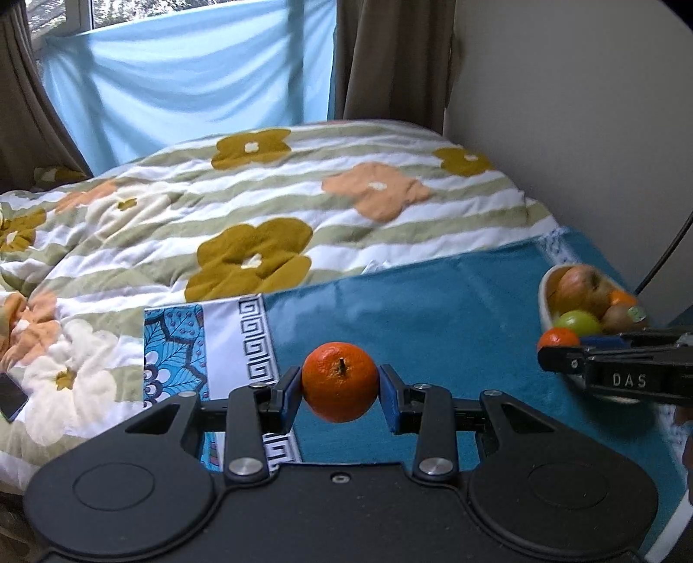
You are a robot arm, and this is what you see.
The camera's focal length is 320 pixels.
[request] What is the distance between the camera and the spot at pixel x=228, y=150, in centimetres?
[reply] 96.7 cm.
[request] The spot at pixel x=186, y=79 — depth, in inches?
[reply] 40.3 in.
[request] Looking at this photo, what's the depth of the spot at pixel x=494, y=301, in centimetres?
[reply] 34.4 cm.
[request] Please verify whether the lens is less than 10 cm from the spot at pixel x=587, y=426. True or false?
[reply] False.
